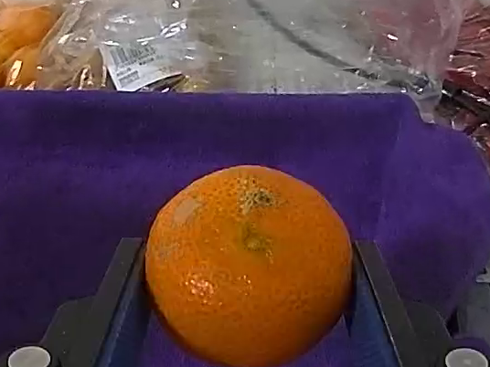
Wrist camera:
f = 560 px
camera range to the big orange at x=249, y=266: 0.09 metres
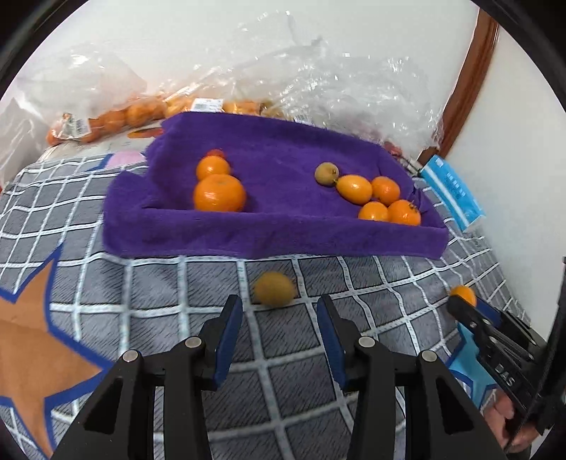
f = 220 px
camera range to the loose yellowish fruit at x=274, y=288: 0.13 metres
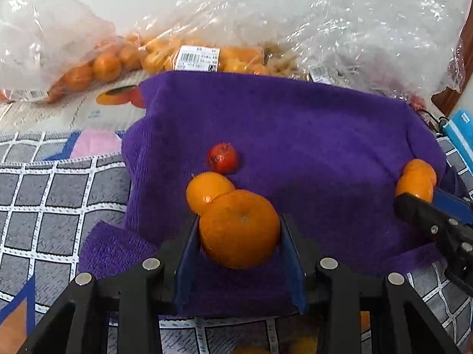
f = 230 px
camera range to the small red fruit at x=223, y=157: 0.17 metres
